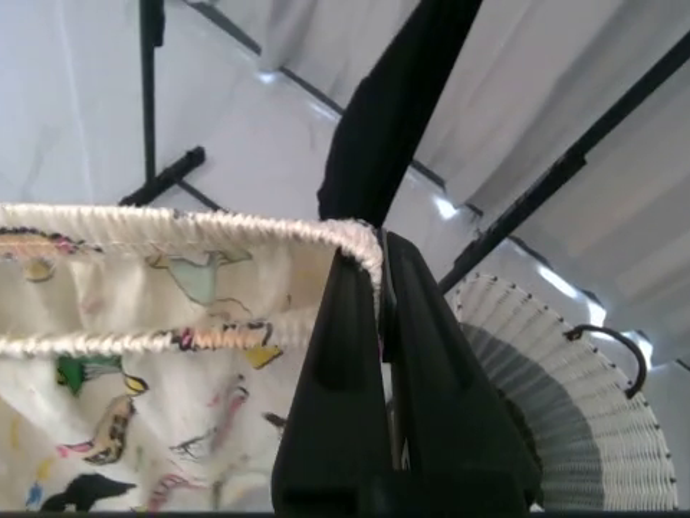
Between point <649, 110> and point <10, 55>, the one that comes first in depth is point <649, 110>.
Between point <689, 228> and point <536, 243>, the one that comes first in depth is point <689, 228>.
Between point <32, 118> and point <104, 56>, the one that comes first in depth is point <32, 118>.
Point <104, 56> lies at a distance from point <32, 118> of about 32 centimetres.
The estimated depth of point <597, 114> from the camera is 113 centimetres.
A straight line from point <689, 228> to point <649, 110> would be 35 centimetres long.
